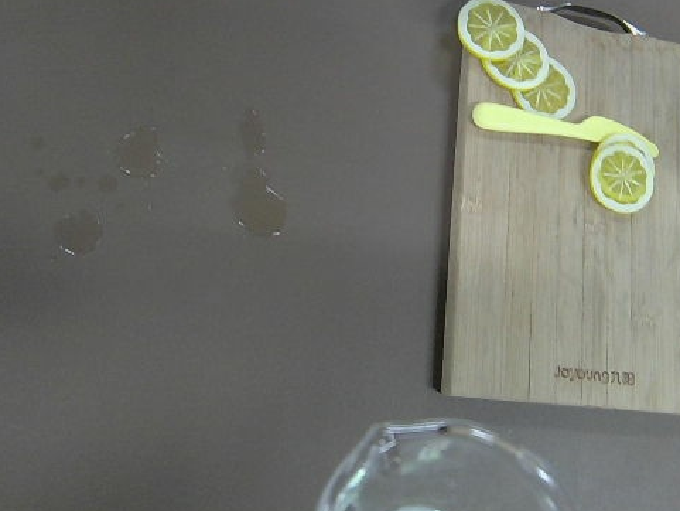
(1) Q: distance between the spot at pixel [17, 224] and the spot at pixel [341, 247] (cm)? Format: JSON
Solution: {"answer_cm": 21.9}
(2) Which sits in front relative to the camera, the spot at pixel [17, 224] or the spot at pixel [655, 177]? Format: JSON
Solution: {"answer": "spot at pixel [17, 224]"}
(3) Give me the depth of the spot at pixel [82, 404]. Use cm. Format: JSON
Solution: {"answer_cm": 43.7}
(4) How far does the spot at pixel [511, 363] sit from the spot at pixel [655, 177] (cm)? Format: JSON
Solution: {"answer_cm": 21.1}
